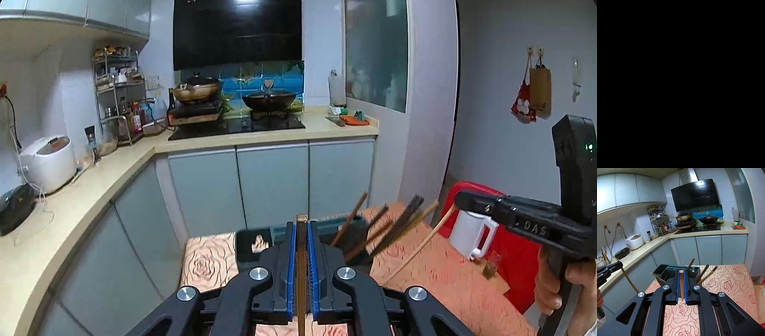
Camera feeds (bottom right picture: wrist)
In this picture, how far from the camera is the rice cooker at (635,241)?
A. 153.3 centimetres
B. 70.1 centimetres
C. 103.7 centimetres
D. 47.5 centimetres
C

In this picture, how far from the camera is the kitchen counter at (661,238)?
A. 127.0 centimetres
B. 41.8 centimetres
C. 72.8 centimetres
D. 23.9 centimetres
A

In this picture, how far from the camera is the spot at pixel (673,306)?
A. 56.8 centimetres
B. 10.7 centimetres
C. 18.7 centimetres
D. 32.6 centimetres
D

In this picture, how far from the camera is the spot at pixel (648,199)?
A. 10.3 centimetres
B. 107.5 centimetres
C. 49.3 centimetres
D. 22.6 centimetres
B

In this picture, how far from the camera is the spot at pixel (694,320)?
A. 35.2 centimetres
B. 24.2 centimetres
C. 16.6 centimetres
B

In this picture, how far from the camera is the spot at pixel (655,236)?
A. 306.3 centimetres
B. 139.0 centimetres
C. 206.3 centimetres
B

